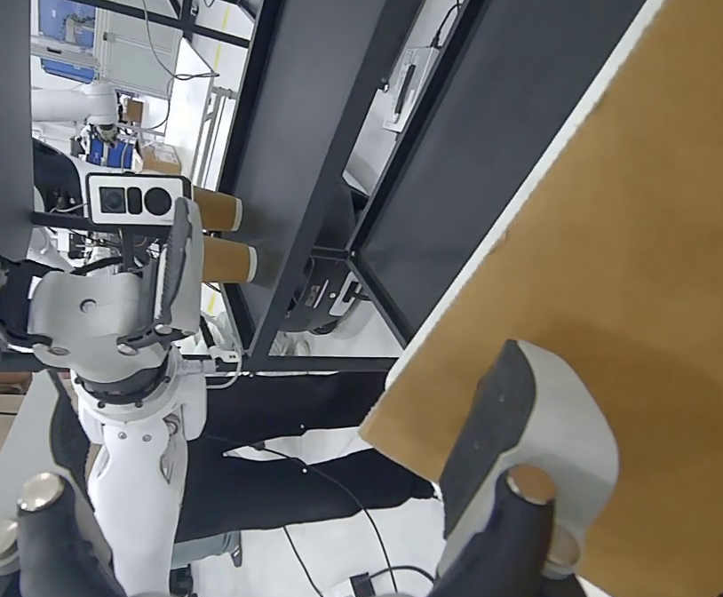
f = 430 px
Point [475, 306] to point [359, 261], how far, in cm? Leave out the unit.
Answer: 88.3
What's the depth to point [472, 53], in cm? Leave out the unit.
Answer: 80.3
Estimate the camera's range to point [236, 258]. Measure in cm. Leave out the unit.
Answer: 59.0
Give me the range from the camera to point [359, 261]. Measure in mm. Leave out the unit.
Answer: 997
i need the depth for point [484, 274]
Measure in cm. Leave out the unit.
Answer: 11.3
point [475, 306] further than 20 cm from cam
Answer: no
